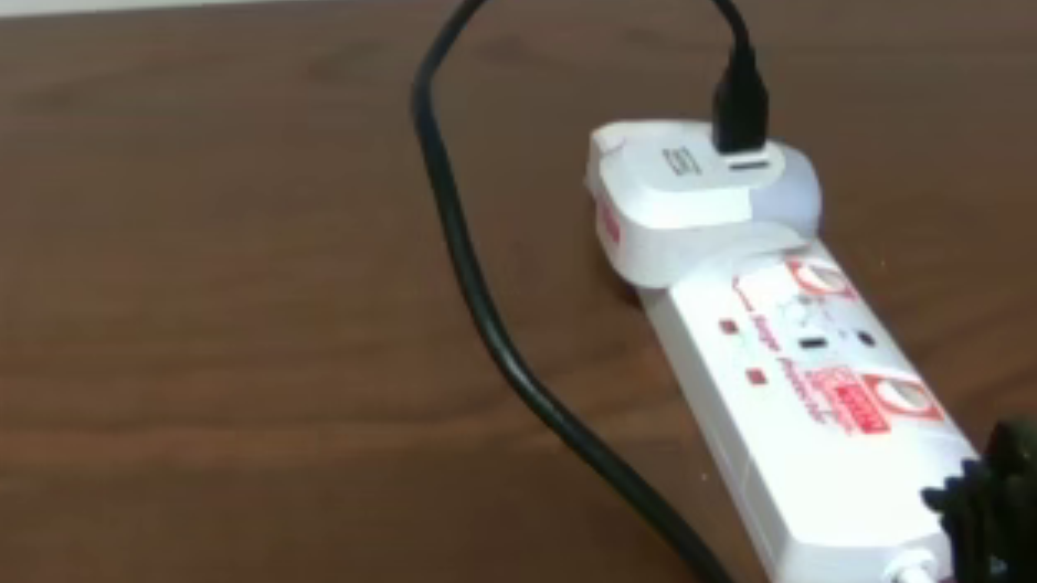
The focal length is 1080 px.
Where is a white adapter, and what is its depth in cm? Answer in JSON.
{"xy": [829, 432], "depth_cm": 29.0}
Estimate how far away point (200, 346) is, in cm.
36.7
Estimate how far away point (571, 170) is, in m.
0.457
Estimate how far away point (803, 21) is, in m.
0.578
